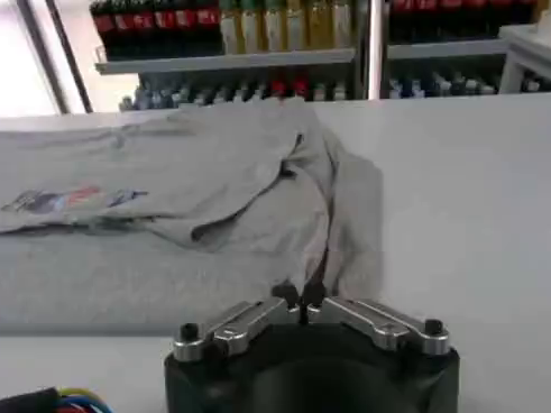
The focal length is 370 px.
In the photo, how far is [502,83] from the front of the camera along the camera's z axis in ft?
3.373

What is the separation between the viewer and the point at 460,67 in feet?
3.916

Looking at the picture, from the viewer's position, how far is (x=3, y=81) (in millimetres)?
2160

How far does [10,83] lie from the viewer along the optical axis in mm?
2163

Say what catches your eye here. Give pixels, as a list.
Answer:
- T-shirt [153, 181]

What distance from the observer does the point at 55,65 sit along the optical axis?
2038mm

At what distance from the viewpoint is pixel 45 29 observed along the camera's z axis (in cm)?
195.1
